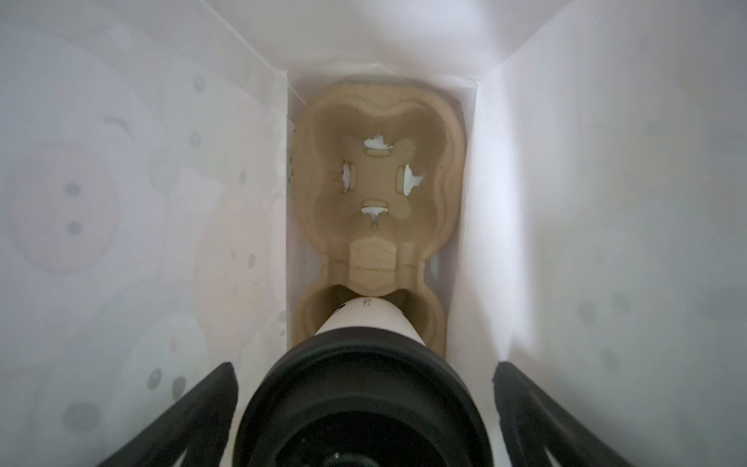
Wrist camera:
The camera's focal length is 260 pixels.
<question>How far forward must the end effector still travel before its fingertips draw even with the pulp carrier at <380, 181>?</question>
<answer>10.3 centimetres</answer>
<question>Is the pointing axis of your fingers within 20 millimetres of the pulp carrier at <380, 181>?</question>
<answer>No</answer>
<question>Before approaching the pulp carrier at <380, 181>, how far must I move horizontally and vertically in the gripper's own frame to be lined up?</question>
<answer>Right 0.8 centimetres, then up 3.7 centimetres</answer>
